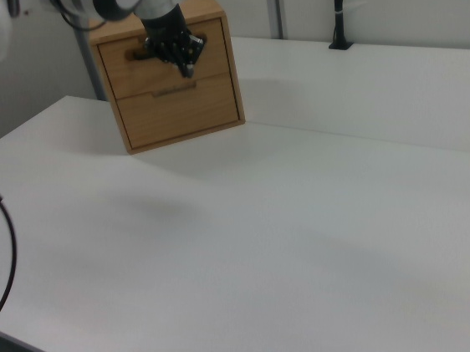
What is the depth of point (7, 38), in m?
0.622
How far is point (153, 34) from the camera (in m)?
0.929
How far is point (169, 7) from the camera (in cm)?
88.3
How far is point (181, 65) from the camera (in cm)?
103.3
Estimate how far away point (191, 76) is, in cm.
104.8
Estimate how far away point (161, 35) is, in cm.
92.5
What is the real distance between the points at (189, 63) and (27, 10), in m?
0.323
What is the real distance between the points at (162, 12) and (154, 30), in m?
0.049
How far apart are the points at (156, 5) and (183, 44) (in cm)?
11.6
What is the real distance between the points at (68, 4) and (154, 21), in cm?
16.0
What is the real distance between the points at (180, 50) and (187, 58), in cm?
3.7
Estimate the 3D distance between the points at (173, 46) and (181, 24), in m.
0.051
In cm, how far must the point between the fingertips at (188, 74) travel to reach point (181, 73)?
1.8
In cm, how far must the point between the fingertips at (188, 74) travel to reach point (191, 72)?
2.2
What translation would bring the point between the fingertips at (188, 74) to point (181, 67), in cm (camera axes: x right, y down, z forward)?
-1.0, -1.2, -2.5
